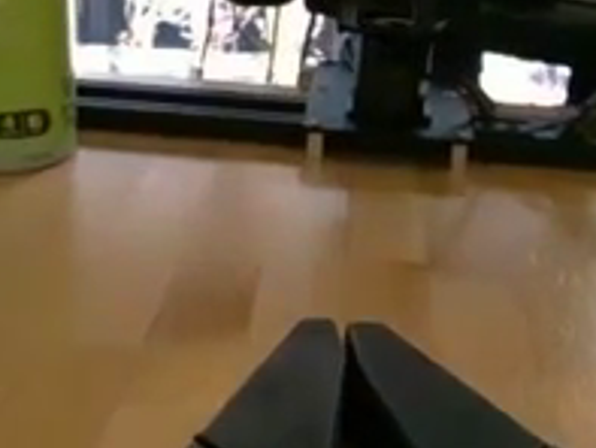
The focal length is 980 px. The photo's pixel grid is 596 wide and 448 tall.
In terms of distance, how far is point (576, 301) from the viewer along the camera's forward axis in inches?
21.36

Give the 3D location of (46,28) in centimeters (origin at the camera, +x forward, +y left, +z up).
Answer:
(63.6, 16.7, 12.9)

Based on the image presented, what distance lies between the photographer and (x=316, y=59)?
86.8 centimetres

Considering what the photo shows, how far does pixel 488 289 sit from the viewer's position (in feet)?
1.807

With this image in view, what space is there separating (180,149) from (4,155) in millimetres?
135

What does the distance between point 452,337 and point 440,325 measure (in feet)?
0.038

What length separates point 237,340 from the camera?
47.7cm

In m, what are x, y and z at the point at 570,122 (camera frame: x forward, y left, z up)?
(0.737, -0.201, 0.076)

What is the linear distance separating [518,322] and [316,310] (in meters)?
0.105

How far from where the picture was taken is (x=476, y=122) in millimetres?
760

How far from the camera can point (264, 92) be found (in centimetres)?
82.5

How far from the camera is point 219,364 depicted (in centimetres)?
45.5

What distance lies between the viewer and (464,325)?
1.664 ft

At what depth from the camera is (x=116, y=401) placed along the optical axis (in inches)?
16.62

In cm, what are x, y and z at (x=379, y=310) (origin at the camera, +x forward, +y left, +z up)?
(51.8, -4.2, -4.5)
